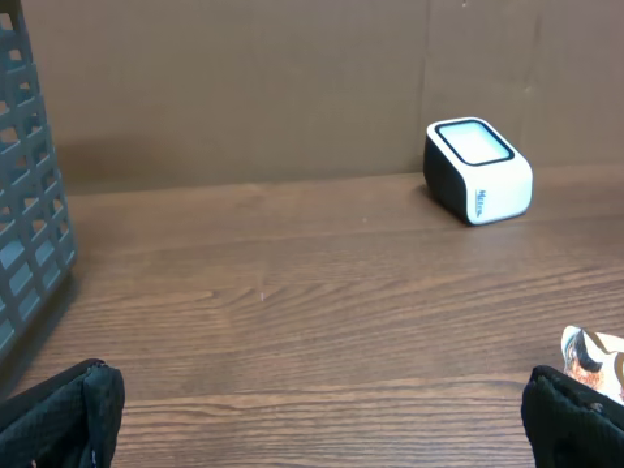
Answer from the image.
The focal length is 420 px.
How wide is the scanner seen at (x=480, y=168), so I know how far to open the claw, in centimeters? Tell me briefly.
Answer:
In reality, the scanner seen at (x=480, y=168) is 12.5 cm wide.
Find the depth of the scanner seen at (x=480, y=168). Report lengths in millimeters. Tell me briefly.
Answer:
From where the picture was taken, the scanner seen at (x=480, y=168) is about 468 mm away.
